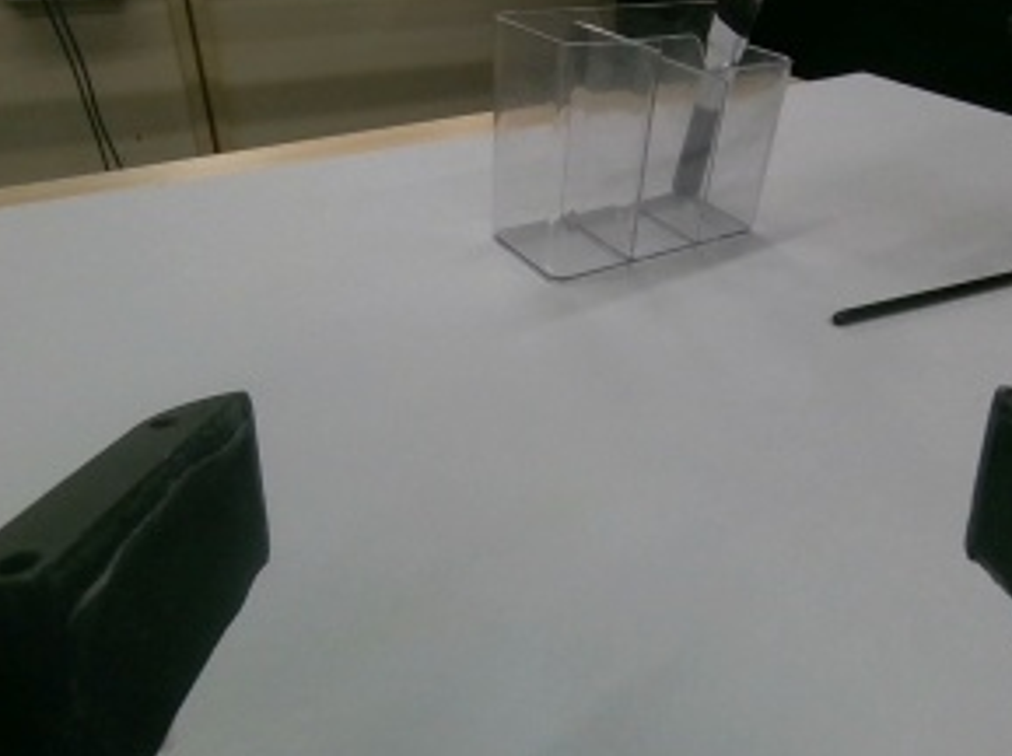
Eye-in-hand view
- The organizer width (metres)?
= 0.132
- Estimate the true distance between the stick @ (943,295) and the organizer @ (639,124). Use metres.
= 0.159
